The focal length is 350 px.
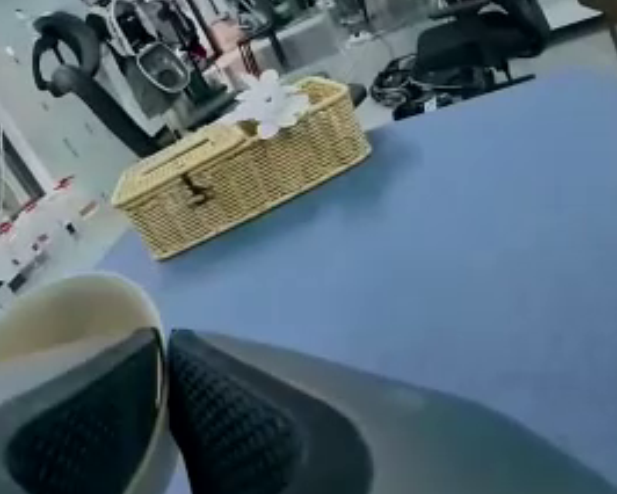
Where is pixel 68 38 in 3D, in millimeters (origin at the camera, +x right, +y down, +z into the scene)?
(-454, -412, 495)

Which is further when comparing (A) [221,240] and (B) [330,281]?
(A) [221,240]

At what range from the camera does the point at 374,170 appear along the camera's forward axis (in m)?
0.422

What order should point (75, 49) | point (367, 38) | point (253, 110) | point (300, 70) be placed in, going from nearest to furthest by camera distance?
point (253, 110), point (75, 49), point (367, 38), point (300, 70)

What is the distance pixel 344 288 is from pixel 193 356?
221 mm

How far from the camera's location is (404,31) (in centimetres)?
257.2

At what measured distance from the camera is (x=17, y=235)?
2065mm

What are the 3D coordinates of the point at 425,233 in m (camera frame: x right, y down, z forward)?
(0.103, -0.010, 0.327)

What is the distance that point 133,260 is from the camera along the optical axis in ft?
1.467

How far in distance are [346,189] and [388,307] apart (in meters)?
0.170

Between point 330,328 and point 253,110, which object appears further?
point 253,110

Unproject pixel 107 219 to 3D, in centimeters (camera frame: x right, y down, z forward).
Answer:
(-162.5, -18.0, 256.5)

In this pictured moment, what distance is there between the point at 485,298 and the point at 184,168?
1.008ft

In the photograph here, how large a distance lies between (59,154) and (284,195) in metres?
2.866

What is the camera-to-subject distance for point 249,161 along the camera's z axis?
39.0 centimetres

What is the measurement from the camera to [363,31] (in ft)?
9.731

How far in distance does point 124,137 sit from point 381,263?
490mm

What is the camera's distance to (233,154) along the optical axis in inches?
14.81

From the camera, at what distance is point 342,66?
9.238 feet

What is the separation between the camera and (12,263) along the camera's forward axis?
6.717 feet

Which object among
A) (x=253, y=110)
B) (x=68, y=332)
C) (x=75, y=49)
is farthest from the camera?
(x=75, y=49)

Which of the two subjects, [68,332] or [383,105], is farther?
[383,105]

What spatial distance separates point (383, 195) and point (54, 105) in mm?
2977
